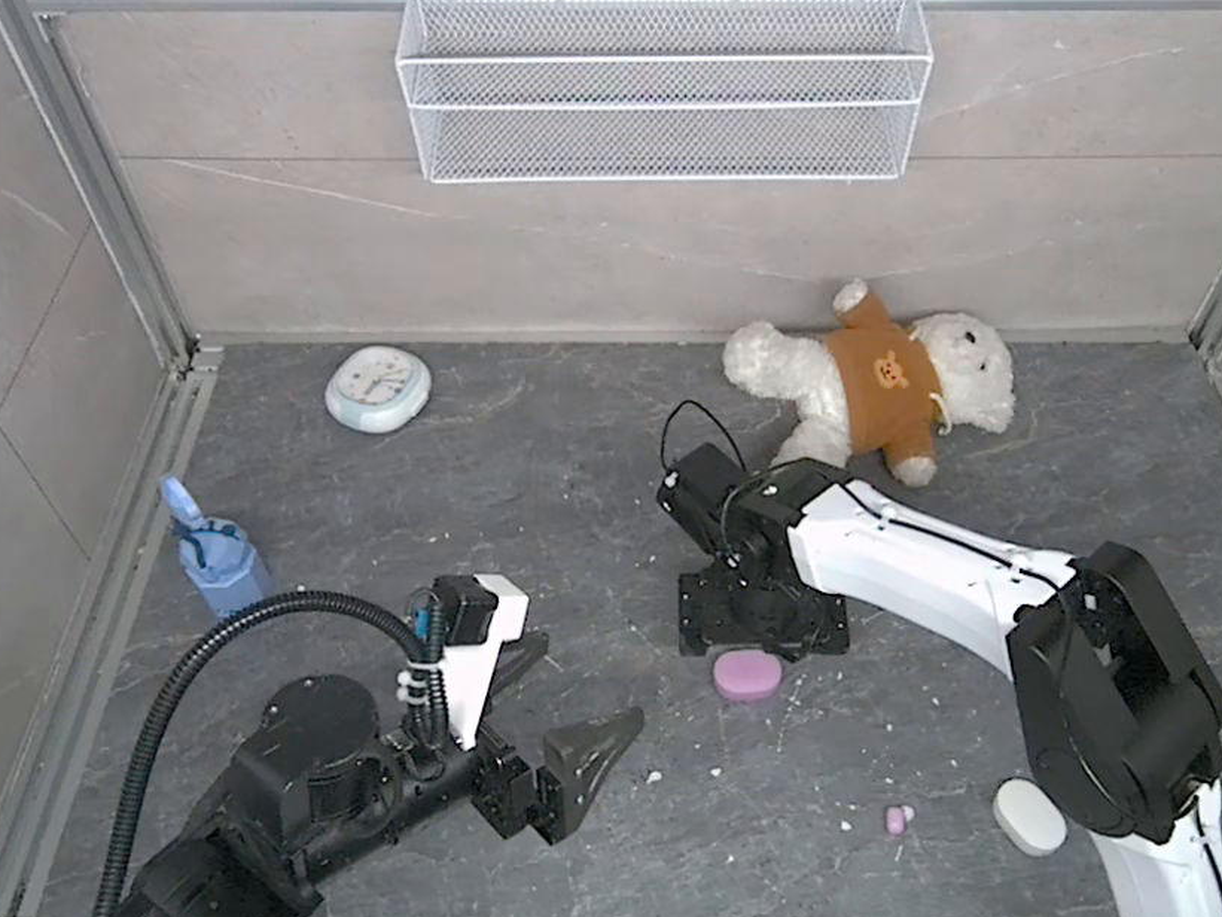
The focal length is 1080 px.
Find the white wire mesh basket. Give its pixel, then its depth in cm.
(487, 54), 93.9 cm
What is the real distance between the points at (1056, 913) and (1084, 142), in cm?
71.4
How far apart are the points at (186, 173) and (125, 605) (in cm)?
43.4
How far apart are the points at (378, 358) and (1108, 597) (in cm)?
81.3
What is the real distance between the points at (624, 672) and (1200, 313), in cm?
79.8
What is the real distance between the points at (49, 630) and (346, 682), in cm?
64.7
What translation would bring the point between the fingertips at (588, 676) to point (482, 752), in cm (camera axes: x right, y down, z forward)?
-5.4, 2.1, -9.2
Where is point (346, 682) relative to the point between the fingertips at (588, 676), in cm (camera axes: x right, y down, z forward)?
-11.6, -2.9, -14.2
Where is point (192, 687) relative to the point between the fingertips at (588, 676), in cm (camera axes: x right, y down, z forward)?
-17.0, -4.0, -20.0
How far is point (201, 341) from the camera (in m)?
1.269
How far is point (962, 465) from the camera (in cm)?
111.8
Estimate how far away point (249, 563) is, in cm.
98.7
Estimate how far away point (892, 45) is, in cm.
93.9
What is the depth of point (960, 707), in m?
0.952
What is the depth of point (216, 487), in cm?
111.1
